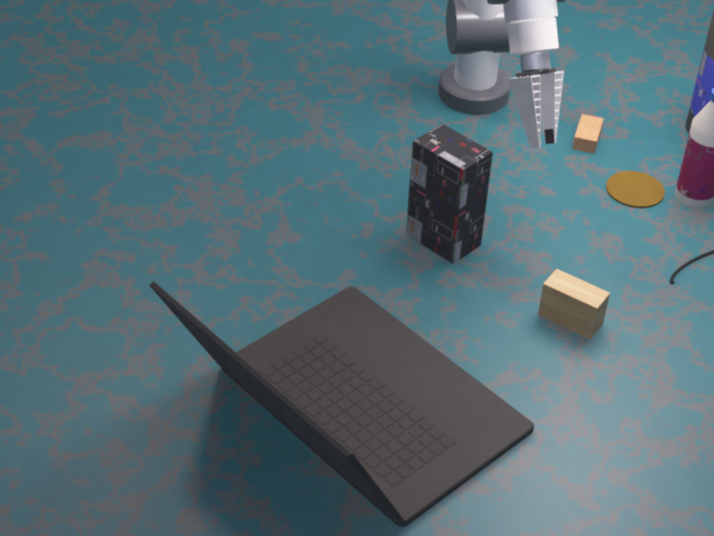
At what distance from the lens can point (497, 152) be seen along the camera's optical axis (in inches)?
83.94

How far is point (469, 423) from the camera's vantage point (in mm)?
1658

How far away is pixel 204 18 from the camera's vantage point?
2.426m

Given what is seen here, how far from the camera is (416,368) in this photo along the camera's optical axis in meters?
1.729

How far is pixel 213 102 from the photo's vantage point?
2.214 m

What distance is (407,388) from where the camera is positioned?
5.579 ft

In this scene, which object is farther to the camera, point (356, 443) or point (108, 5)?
point (108, 5)

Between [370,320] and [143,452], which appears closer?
[143,452]

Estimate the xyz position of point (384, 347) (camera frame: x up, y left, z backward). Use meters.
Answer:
(-0.109, -0.037, -1.758)

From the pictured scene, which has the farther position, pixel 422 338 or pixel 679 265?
pixel 679 265

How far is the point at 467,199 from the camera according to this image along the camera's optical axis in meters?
1.845

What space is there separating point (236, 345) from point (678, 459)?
611 millimetres

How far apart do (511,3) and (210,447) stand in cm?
72.8

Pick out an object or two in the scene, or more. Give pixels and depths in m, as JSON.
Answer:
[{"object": "coaster", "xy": [635, 189], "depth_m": 2.061}, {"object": "box", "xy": [448, 193], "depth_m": 1.843}]

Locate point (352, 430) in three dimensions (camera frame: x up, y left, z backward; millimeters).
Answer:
(-209, 6, -1641)

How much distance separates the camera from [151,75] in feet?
7.452

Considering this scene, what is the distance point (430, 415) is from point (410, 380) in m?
0.065

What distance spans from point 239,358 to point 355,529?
0.864 ft
